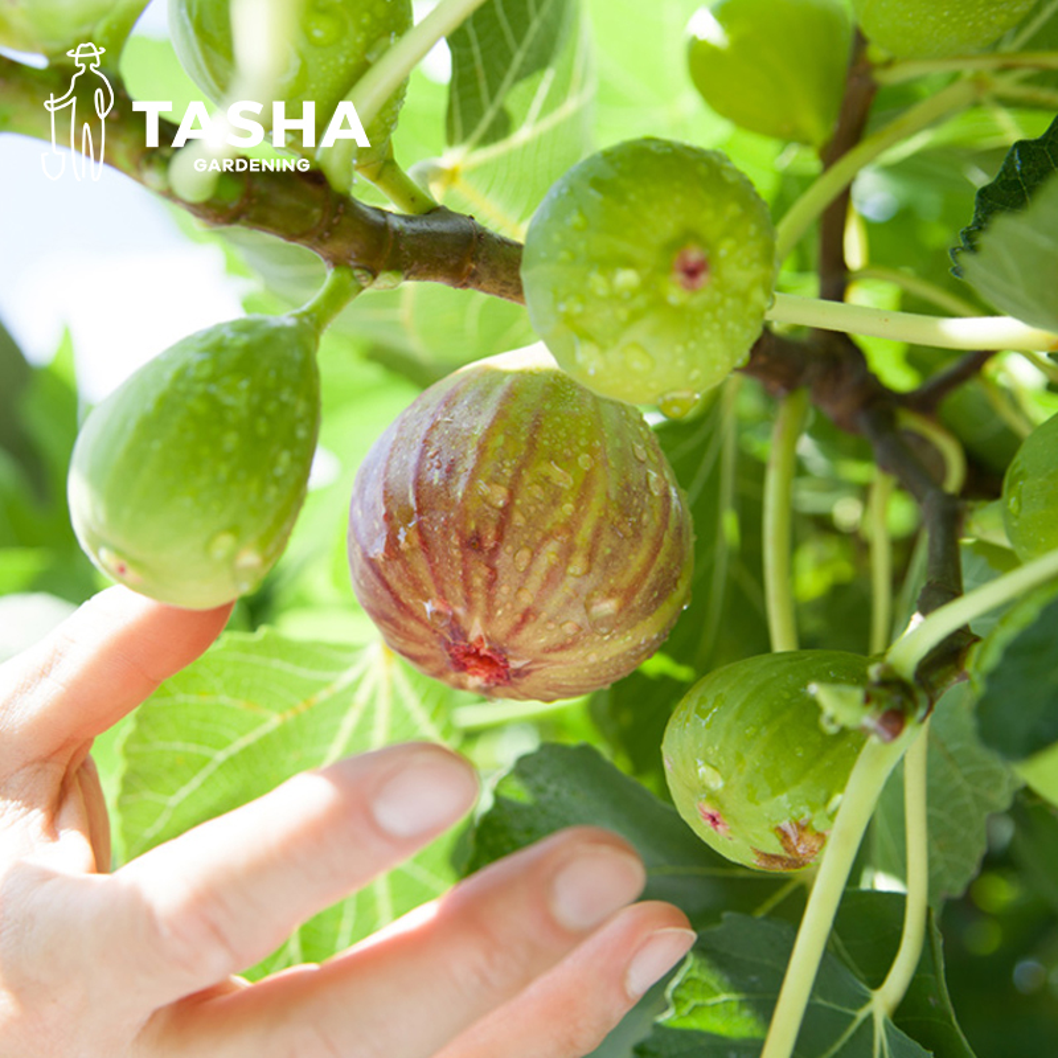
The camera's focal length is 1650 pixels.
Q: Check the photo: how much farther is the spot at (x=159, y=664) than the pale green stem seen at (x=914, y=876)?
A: 0.043 metres.
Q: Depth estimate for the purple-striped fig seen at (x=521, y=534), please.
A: The depth is 0.244 metres.
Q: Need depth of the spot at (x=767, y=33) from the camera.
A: Approximately 0.311 metres.
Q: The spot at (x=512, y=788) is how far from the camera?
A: It's about 0.323 metres away.
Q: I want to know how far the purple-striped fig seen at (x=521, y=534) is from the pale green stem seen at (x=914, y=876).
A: Roughly 0.080 metres.
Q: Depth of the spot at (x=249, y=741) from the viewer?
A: Its depth is about 0.329 metres.
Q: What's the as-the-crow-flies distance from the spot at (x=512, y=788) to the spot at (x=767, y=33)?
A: roughly 0.153 metres
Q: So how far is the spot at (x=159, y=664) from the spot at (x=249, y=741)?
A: approx 0.040 metres
